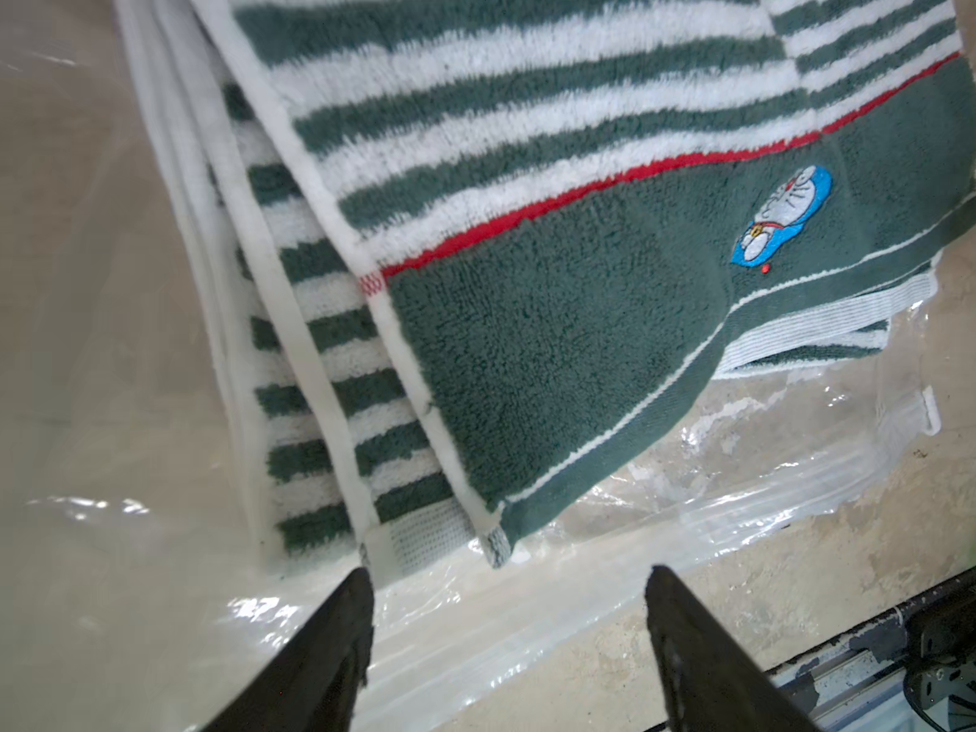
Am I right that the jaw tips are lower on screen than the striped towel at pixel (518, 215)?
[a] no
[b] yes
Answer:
b
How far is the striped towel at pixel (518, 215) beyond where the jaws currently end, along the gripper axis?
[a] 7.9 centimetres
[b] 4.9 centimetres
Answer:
b
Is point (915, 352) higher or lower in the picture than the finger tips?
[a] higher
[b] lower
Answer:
a
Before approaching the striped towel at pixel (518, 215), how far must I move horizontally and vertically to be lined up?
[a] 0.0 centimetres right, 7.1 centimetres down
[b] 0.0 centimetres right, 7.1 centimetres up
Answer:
b
